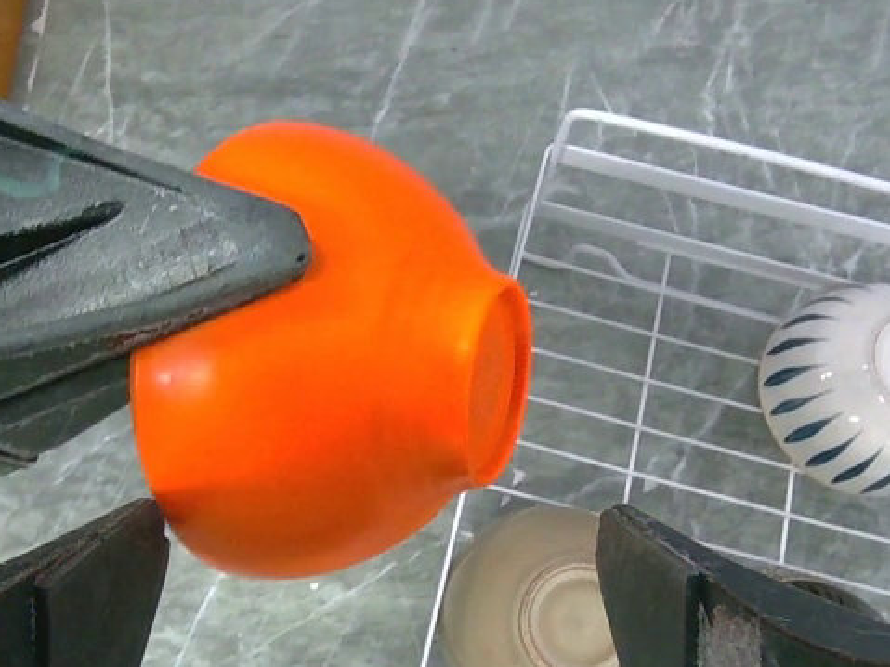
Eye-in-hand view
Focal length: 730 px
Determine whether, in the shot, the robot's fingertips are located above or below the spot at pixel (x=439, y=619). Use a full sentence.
The robot's fingertips appear above the spot at pixel (x=439, y=619) in the shot.
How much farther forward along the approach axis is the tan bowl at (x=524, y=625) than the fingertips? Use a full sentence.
For the fingertips to be even with the tan bowl at (x=524, y=625), the arm must advance 4.8 cm.
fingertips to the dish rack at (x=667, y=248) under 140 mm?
No
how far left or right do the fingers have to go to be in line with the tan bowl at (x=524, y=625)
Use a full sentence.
Centering the tool tip on the tan bowl at (x=524, y=625) calls for a sideways translation of 5.1 cm to the right.
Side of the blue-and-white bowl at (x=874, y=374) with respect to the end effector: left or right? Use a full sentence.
From the hand's current position, the blue-and-white bowl at (x=874, y=374) is to the right.
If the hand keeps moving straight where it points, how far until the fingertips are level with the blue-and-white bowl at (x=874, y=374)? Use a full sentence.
The forward distance from the fingertips along the gripper's axis to the blue-and-white bowl at (x=874, y=374) is 15.5 cm.
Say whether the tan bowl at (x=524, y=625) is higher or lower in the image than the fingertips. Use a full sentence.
The tan bowl at (x=524, y=625) is lower in the image.
